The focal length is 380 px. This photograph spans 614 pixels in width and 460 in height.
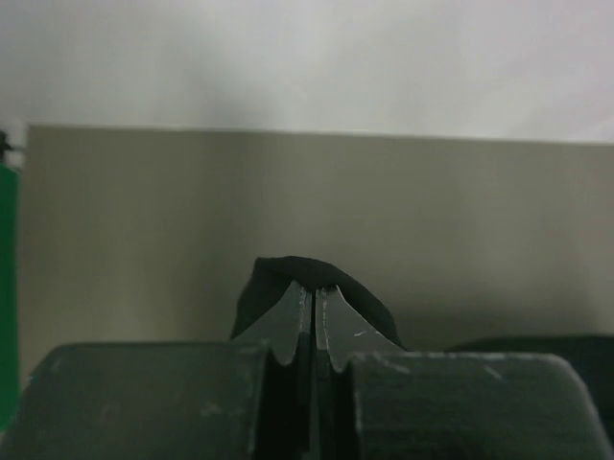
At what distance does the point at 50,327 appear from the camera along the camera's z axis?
41.4cm

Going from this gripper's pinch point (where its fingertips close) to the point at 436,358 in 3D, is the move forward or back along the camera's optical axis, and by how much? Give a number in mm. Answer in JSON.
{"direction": "back", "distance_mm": 116}

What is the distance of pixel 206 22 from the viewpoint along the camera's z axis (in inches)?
12.32

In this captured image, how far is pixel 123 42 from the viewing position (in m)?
0.331

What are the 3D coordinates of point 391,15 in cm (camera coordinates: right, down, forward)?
(6.8, -18.2, 31.4)

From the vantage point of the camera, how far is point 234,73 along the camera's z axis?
0.381 m

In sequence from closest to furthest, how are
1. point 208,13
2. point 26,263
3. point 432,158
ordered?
point 208,13
point 26,263
point 432,158

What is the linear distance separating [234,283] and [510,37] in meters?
0.385

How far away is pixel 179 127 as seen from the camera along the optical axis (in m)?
0.484

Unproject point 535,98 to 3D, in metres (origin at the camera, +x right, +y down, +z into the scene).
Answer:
(0.270, -0.160, 0.447)

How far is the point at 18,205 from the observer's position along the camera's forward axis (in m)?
0.437

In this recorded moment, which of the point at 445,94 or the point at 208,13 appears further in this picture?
the point at 445,94

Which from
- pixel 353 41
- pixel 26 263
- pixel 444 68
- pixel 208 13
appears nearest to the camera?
pixel 208 13

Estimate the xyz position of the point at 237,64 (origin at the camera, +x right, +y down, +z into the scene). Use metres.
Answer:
(-0.073, -0.164, 0.368)

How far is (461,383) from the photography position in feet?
0.104

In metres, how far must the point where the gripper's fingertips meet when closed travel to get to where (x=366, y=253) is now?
0.341

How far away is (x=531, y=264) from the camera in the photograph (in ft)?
1.686

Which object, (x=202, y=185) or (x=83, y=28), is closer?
(x=83, y=28)

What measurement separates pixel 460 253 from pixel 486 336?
112 millimetres

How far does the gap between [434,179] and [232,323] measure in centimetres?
32.9

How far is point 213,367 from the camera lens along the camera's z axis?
3.3 centimetres

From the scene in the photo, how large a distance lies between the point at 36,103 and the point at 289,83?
288 mm

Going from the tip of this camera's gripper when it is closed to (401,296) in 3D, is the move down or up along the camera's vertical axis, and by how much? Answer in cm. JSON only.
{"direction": "down", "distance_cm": 6.5}

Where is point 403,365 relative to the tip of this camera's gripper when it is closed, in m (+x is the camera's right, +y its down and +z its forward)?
(0.007, -0.007, -0.116)

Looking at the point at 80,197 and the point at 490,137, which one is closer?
the point at 80,197

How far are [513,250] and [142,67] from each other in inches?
19.94

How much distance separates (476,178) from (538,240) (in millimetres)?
123
